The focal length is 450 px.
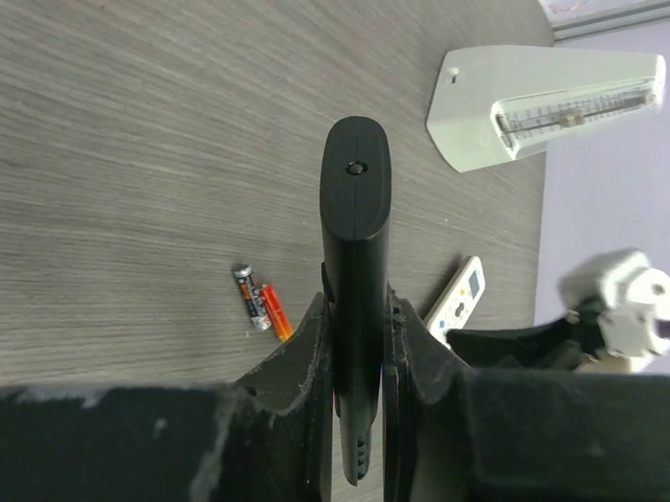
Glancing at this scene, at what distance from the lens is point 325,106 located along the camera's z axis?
33.1cm

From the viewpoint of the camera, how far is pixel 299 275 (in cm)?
31.9

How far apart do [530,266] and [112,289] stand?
0.670 meters

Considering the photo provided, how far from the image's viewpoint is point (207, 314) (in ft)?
0.865

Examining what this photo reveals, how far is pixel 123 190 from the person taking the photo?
0.225 metres

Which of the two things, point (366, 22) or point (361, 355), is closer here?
point (361, 355)

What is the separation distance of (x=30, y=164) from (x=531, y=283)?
2.347 ft

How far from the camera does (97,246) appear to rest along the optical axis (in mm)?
218

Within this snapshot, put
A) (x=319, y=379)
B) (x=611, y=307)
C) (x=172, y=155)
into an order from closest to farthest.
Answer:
1. (x=319, y=379)
2. (x=611, y=307)
3. (x=172, y=155)

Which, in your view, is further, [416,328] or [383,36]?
[383,36]

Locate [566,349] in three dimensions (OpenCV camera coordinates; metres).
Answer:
(0.128, 0.054, 0.237)

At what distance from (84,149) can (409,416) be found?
0.672 feet

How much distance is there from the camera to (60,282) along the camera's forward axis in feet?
0.678

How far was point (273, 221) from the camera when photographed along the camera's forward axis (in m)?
0.298

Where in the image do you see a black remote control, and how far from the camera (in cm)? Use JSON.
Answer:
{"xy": [355, 199], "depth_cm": 9.0}

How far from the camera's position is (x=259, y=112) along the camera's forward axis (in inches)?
11.26

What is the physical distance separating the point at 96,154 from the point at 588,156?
0.800 metres

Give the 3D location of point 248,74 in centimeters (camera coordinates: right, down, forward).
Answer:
(-5.1, -10.7, 27.8)
